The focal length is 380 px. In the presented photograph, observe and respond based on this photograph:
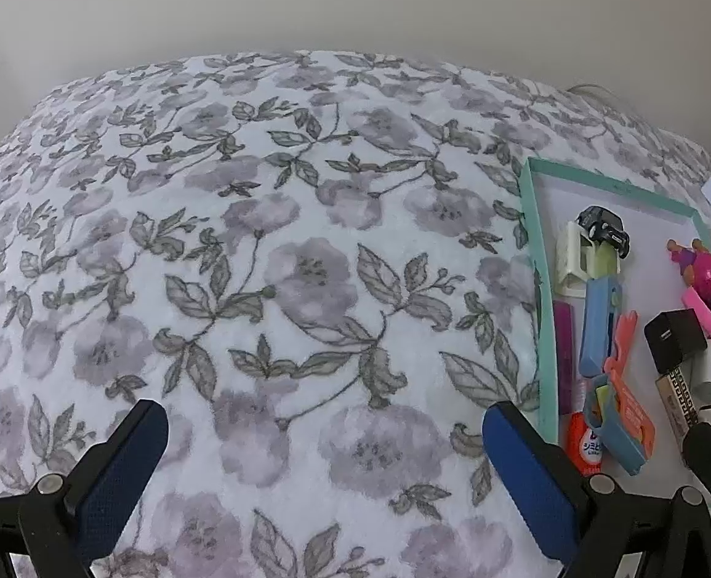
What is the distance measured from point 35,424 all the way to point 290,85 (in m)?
0.457

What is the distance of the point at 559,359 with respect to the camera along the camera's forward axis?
0.744 feet

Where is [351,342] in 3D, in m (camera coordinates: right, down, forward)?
(-0.003, 0.035, 0.246)

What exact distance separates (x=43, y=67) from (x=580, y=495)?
1.044m

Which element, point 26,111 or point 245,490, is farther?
point 26,111

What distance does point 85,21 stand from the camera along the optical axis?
448mm

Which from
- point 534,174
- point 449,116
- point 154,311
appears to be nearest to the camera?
point 154,311

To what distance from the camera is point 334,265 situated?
27.7 centimetres

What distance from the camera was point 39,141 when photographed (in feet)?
1.353

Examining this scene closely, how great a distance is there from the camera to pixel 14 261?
0.285 m

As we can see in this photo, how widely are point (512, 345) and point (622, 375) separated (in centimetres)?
9.7

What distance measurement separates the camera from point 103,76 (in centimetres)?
51.4

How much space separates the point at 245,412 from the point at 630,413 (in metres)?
0.241

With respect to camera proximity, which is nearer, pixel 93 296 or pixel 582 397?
pixel 582 397

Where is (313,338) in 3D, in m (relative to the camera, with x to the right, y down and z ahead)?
(-0.028, 0.033, 0.247)

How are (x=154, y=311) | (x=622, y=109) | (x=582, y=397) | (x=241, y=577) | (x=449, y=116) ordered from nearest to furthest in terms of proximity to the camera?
(x=241, y=577) < (x=582, y=397) < (x=154, y=311) < (x=449, y=116) < (x=622, y=109)

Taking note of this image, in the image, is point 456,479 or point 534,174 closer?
point 456,479

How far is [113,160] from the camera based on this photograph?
14.14 inches

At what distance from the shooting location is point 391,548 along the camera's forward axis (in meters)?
0.177

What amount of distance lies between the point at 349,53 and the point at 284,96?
0.143 metres

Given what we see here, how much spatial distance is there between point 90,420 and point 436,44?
0.600 m

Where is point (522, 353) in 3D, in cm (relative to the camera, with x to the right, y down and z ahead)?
(11.6, 4.3, 24.0)

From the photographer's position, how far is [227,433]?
0.212m
